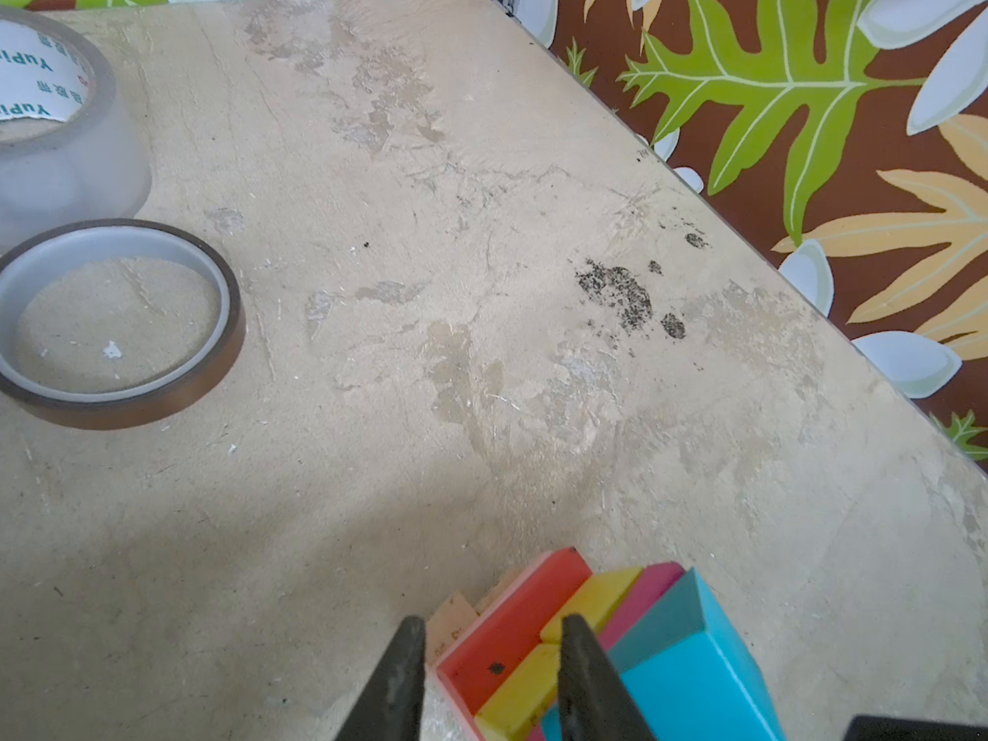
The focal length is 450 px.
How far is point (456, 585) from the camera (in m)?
0.191
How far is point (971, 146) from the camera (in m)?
0.315
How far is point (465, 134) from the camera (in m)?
0.335
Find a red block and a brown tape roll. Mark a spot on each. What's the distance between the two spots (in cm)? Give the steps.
Red block: pixel (479, 661), depth ≈ 14.1 cm
Brown tape roll: pixel (62, 250), depth ≈ 19.5 cm
Gap in the image plane ≈ 22.8 cm
Depth gap = 19.5 − 14.1 = 5.4 cm
Total distance = √(gap in the image plane² + depth gap²) = √(22.8² + 5.4²) = 23.4 cm
